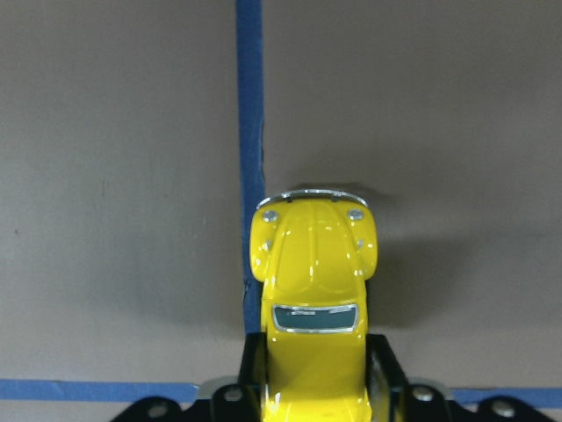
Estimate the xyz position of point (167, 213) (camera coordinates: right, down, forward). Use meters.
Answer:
(-0.049, 0.000, 0.171)

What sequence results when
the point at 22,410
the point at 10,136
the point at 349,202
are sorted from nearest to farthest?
the point at 349,202 < the point at 10,136 < the point at 22,410

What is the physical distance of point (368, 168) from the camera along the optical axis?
0.164 m

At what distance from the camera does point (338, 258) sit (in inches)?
5.42

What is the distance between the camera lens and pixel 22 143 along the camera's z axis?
0.551 feet

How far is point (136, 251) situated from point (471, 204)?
141 mm

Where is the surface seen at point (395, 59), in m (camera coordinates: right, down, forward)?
(0.043, -0.059, 0.157)

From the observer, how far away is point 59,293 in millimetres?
179

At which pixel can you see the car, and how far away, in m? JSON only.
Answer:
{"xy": [315, 273], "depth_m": 0.137}

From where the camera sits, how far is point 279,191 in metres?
0.167

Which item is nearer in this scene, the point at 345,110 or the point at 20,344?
the point at 345,110

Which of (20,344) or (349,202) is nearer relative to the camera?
(349,202)

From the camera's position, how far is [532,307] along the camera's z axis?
0.566ft

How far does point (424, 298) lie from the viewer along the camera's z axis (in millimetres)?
173

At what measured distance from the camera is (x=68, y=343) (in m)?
0.183

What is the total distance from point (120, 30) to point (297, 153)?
8.4cm

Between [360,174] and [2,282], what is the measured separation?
6.40 inches

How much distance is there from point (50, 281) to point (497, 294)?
0.193 meters
